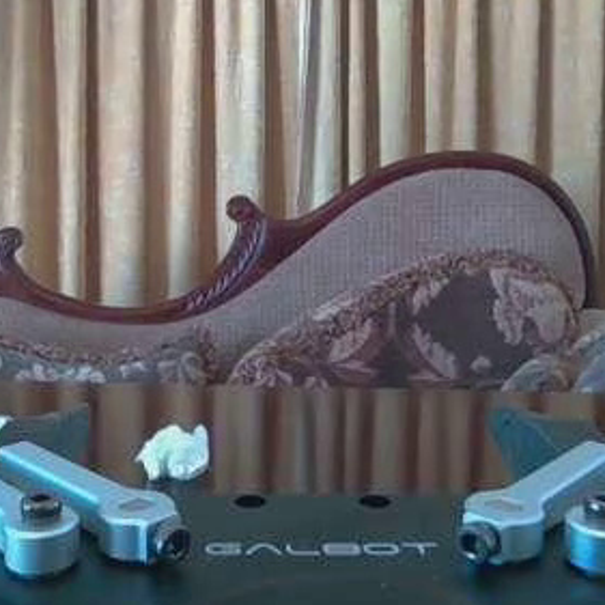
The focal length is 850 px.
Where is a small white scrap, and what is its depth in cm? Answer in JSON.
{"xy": [177, 453], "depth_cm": 53.5}
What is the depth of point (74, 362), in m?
1.78
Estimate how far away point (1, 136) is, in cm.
254.2
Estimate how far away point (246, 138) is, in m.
2.47
